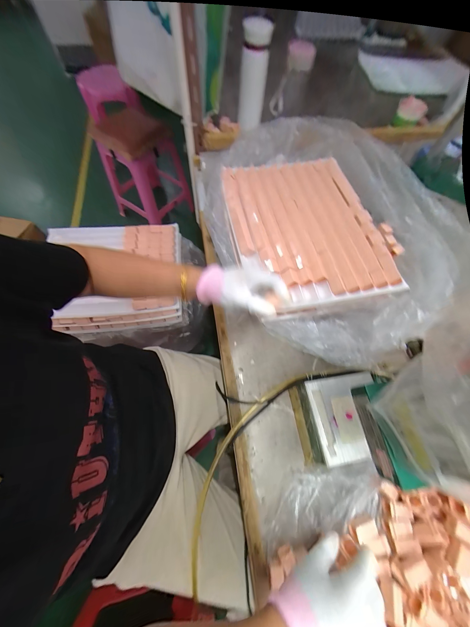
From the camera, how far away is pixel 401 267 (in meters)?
0.531

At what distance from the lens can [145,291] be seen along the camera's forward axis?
354 millimetres

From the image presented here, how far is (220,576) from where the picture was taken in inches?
13.70

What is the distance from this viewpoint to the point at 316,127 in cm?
54.7

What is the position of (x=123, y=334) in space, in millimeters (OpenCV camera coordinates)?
(-331, 64, 638)

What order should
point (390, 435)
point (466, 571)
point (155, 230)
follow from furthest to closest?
point (155, 230) → point (466, 571) → point (390, 435)

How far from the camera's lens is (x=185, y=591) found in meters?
0.354

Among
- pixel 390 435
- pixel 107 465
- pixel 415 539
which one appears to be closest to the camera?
pixel 390 435

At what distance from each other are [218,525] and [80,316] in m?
0.567

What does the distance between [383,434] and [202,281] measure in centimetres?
27.4

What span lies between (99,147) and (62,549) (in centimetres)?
155.4

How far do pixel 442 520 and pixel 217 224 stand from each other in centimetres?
64.9

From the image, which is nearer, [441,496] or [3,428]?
[3,428]

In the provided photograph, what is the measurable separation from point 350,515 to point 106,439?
1.236 ft

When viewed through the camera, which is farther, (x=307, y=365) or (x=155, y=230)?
(x=155, y=230)

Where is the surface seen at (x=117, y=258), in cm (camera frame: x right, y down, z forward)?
(-18.7, -8.7, 34.1)

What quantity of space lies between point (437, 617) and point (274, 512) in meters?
0.218

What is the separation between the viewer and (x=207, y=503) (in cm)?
41.5

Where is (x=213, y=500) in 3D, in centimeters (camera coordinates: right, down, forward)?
(-4.3, 36.7, 41.9)

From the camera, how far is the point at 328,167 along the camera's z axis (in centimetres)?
52.7

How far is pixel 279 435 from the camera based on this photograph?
0.374 m

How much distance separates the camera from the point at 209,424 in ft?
1.559
